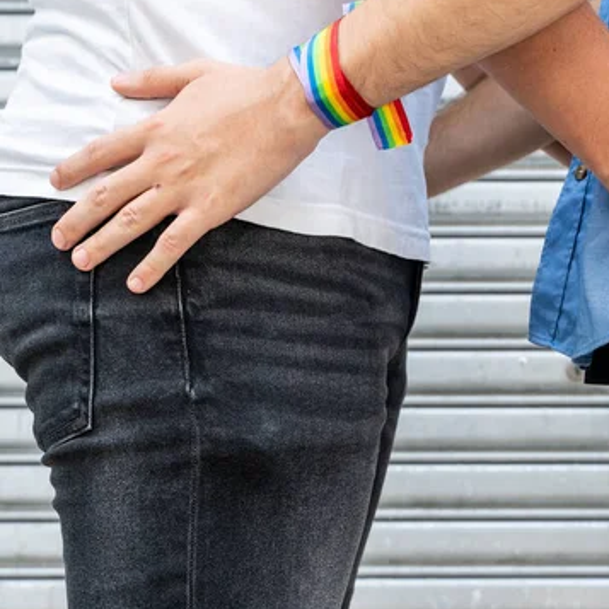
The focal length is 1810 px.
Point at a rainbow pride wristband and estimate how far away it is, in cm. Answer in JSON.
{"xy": [342, 91], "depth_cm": 109.2}
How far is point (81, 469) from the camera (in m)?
1.083
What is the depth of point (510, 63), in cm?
112.0
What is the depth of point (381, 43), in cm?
108.6
